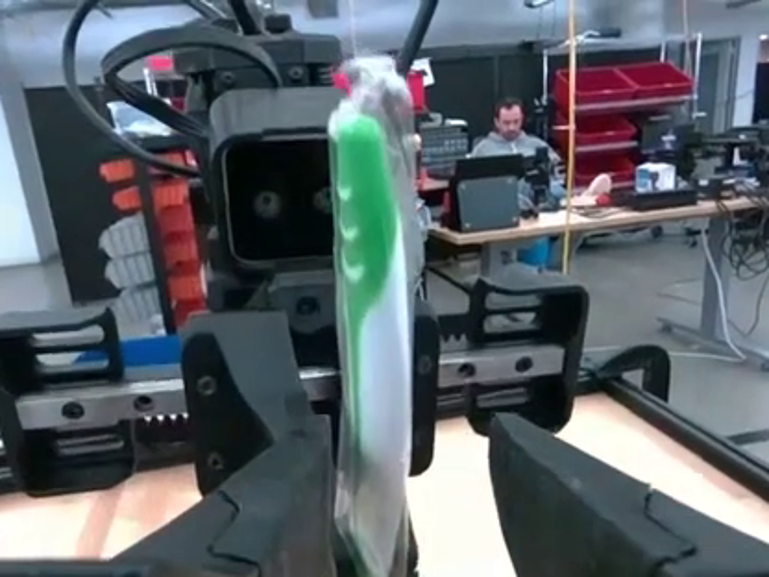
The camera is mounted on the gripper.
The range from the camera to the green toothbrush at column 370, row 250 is 106 mm.
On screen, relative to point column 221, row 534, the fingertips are higher.
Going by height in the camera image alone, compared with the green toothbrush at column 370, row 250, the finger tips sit lower.
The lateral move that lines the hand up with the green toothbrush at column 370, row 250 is 7 mm to the left.
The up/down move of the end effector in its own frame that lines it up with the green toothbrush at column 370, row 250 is 32 mm up.
